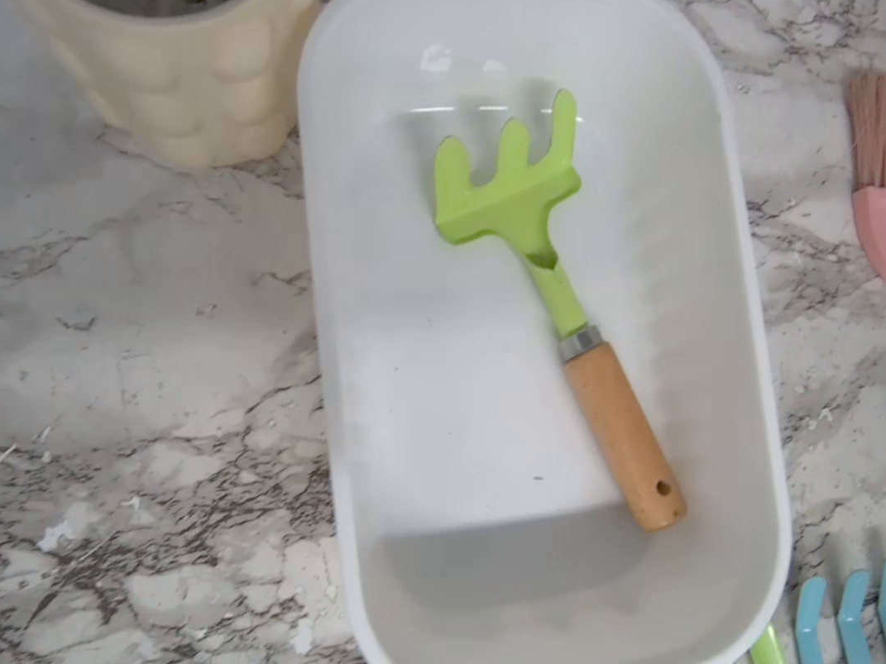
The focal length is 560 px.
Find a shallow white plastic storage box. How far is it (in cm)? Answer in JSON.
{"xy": [445, 422], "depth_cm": 24.6}
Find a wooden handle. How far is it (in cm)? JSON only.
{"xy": [626, 437], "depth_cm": 23.9}
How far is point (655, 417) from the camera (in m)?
0.263
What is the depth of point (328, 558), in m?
0.232
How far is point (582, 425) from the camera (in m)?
0.258
